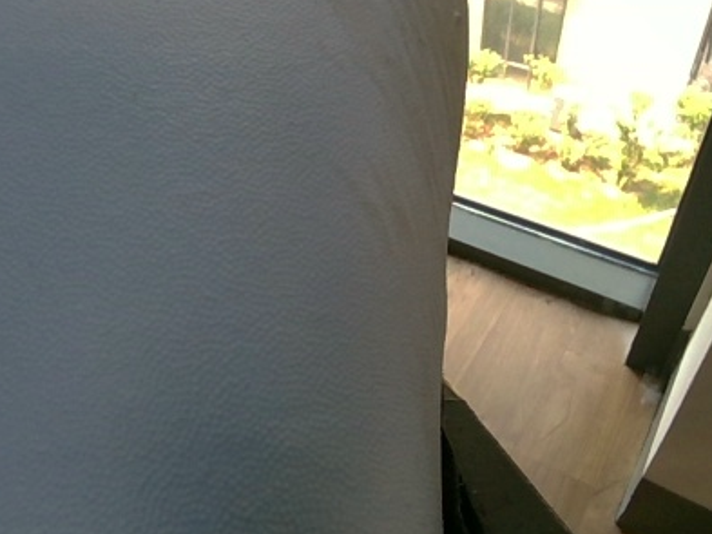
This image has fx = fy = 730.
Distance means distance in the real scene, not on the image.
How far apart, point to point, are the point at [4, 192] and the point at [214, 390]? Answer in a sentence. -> distance from the point at [4, 192] to the point at [214, 390] is roughly 1.0 inches
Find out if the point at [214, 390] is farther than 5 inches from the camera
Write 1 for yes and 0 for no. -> 0
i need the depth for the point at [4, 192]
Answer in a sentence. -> The depth at the point at [4, 192] is 2.4 inches.
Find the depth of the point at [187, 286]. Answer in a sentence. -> The camera is separated from the point at [187, 286] by 2.4 inches.
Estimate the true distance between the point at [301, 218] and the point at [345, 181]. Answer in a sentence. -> The estimated distance from the point at [345, 181] to the point at [301, 218] is 0.2 inches.
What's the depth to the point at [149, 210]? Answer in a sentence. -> In camera coordinates, the point at [149, 210] has a depth of 2.4 inches.
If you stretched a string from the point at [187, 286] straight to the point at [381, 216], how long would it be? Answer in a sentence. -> As the crow flies, the point at [187, 286] to the point at [381, 216] is 0.8 inches.
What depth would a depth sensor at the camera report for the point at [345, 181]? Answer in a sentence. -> The point at [345, 181] appears at a camera distance of 2.6 inches.
